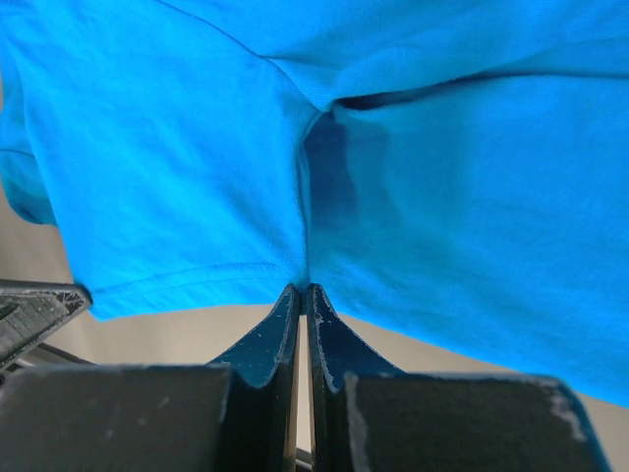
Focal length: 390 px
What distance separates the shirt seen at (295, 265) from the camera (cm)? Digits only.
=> 16.0
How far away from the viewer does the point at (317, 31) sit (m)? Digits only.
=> 0.138
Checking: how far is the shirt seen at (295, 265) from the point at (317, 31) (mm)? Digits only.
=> 89
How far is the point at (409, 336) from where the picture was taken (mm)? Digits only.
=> 171
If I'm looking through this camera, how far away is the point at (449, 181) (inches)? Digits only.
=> 5.5
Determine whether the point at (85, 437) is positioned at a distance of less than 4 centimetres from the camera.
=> Yes.
